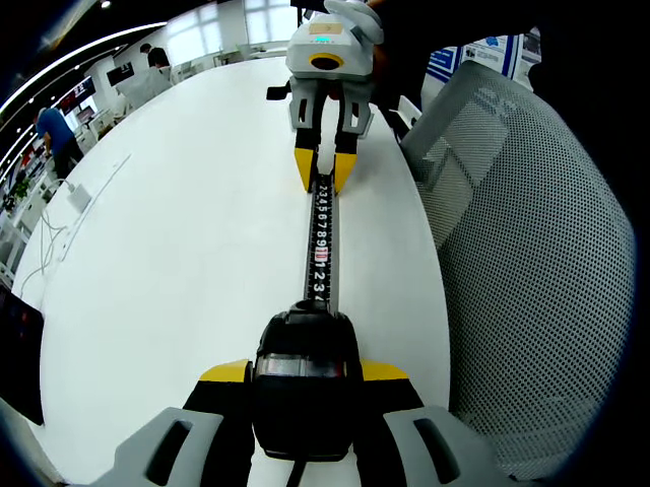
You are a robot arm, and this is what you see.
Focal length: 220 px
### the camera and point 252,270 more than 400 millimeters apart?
No

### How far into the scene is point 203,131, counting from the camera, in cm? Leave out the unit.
34.6

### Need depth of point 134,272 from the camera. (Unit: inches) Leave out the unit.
7.3

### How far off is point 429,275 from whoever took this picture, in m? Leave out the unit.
0.182

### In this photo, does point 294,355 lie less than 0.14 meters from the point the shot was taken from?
Yes

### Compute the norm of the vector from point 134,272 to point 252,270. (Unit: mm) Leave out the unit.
150

